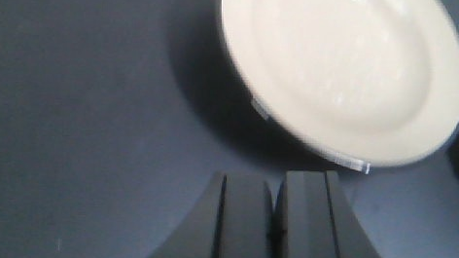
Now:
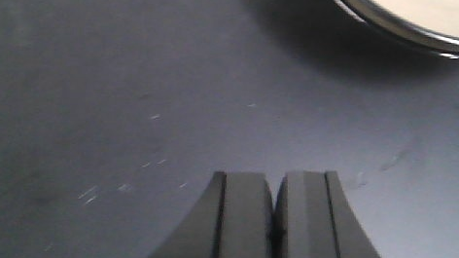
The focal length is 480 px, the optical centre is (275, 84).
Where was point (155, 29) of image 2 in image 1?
[57, 138]
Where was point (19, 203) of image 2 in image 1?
out of view
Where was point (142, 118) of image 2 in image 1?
[40, 249]
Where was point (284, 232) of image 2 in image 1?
on the gripper
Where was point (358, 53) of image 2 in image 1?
[278, 155]
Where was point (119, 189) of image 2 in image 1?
out of view
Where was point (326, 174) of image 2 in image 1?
on the gripper
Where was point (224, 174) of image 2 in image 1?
on the gripper
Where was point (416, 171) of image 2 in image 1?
out of view
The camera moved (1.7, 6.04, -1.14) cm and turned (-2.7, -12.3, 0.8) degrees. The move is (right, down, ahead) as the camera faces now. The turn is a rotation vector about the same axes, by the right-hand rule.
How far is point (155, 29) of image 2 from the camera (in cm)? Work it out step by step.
In image 1: (57, 138)
Lens distortion: small
With the camera's turn undone = (57, 138) rotated by (2.7, 12.3, -0.8) degrees = (173, 114)
Shift in y = 114 − 29 = 85 px
Pixels from centre = 114 − 84 = 30 px
Depth = (focal length × move down − pixels from centre × move ahead) ÷ shift = (480 × 6.04 − 30 × (-1.14)) ÷ 85 = (2899.2 − (-34.2)) ÷ 85 = 2933.4 ÷ 85 = 34.5 cm
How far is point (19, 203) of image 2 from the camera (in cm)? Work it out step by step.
In image 1: out of view, so can't triangulate
Depth by eye ≈ 28.4 cm
